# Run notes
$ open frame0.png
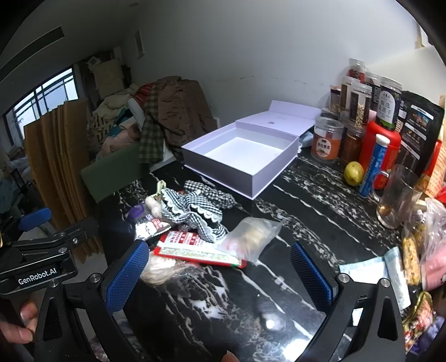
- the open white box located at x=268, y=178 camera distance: 0.35 metres
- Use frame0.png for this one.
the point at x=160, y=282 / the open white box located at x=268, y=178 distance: 0.28 metres
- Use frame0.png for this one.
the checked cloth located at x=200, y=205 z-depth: 0.25 metres
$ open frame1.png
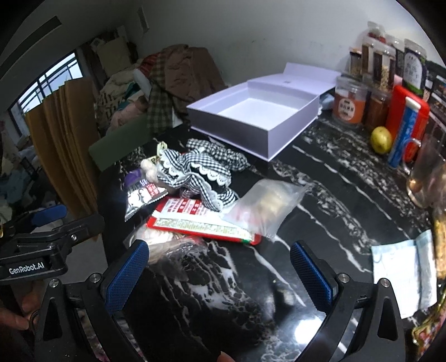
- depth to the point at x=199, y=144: 0.25 metres
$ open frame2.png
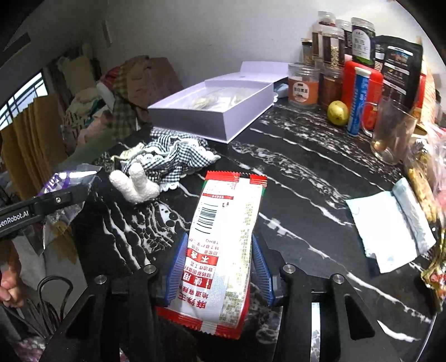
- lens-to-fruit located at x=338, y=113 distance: 0.26 metres
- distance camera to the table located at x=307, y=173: 0.21 metres
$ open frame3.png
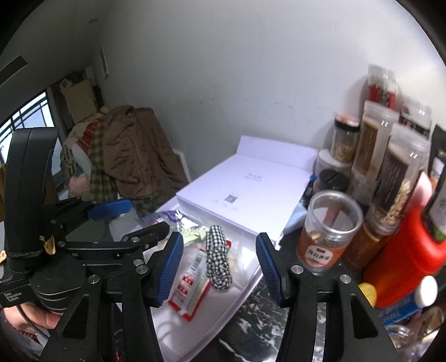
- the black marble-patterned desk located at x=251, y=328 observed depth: 0.18 metres
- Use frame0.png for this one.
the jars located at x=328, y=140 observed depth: 0.36 metres
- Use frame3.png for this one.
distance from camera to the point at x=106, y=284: 0.06 metres
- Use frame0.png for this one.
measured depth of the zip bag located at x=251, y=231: 0.23 metres
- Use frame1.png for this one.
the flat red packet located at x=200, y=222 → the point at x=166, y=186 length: 0.07 metres
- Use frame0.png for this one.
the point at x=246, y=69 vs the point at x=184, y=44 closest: the point at x=246, y=69
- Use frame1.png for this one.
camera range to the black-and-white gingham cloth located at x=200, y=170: 0.19 metres
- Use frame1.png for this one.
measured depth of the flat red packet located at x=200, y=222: 0.19 metres
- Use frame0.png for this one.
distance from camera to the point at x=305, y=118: 0.54 metres
